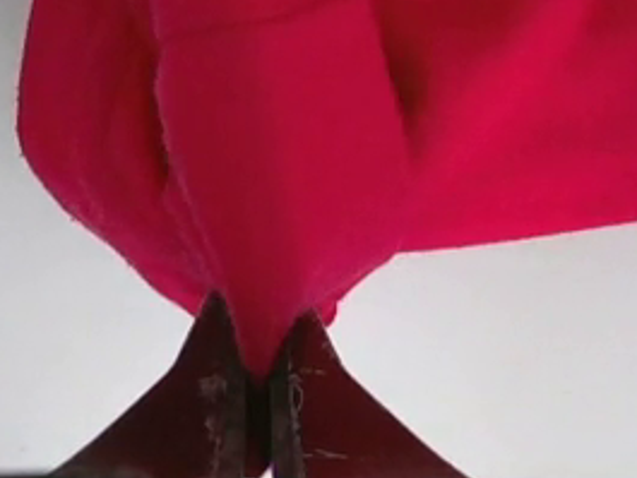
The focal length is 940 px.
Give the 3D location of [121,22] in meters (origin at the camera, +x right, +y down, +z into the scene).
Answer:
(-0.036, -0.040, 0.170)

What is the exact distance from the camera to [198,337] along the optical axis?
0.119 m

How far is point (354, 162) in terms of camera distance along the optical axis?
0.164 meters

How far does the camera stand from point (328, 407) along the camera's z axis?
96 mm

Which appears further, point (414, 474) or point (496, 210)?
point (496, 210)

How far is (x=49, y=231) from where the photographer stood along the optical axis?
215mm

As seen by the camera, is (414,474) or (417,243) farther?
(417,243)

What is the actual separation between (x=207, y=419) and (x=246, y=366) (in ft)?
0.057

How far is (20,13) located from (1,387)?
0.328 feet

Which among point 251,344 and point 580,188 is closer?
point 251,344

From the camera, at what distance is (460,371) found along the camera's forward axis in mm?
246

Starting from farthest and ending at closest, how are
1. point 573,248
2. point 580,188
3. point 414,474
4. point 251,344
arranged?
point 573,248 > point 580,188 > point 251,344 > point 414,474

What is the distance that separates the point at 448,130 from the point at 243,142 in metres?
0.050

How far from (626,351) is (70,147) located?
0.154 metres

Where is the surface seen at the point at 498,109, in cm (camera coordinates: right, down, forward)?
(3.5, -2.6, 18.6)

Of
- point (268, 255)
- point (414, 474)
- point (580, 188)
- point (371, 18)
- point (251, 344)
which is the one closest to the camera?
point (414, 474)

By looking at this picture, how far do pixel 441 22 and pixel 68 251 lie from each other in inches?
3.97

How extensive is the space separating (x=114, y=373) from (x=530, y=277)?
107 mm

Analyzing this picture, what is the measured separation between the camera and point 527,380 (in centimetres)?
25.0

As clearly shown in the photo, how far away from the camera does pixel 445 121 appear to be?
18.3 centimetres

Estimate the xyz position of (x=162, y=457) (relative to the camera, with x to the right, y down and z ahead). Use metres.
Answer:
(-0.014, 0.019, 0.082)

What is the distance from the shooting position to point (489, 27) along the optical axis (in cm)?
18.0

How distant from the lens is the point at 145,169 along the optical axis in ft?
0.542
